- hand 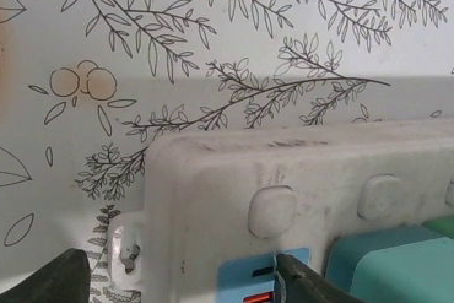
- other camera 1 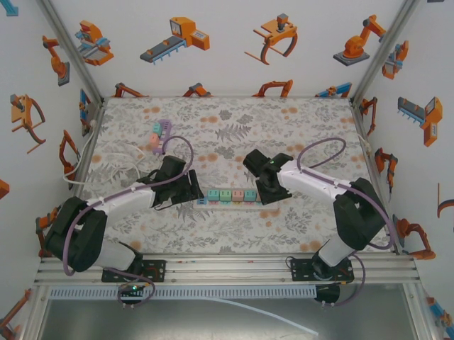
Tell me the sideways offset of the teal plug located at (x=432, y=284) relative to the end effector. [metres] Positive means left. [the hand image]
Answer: -0.068
